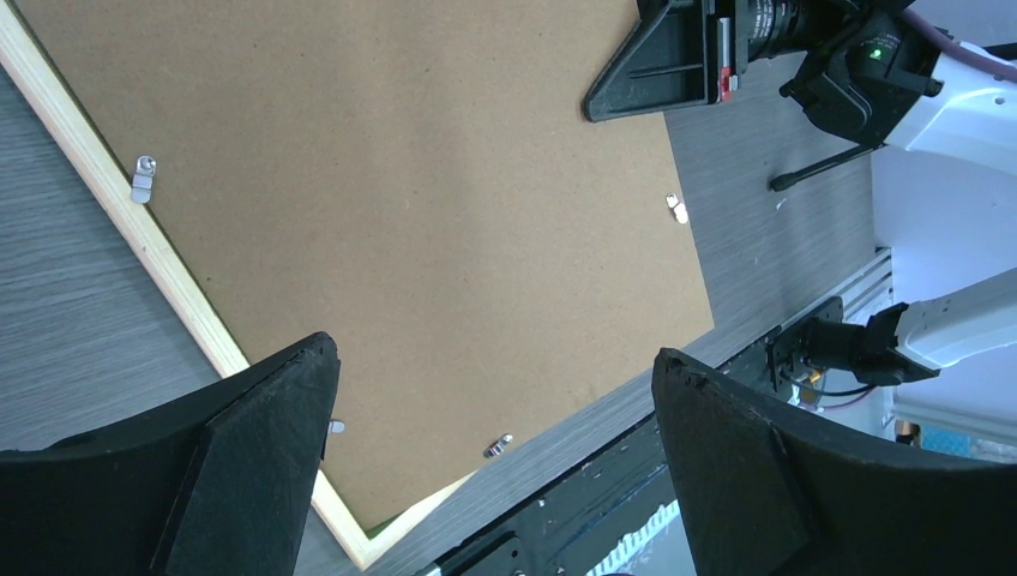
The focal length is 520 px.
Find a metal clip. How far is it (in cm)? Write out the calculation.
Pixel: (143, 179)
Endpoints: (139, 202), (147, 156)
Size in pixels = √((147 - 139)² + (202 - 156)²) = 47 px
Physical size ≈ 2.4 cm
Depth = focal length × physical size / size in pixels = 520 × 2.4 / 47 = 26.6 cm
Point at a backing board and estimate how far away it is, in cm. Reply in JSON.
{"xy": [401, 207], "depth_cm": 31.2}
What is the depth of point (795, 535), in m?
0.08
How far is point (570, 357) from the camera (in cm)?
39.7
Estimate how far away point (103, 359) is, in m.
0.27
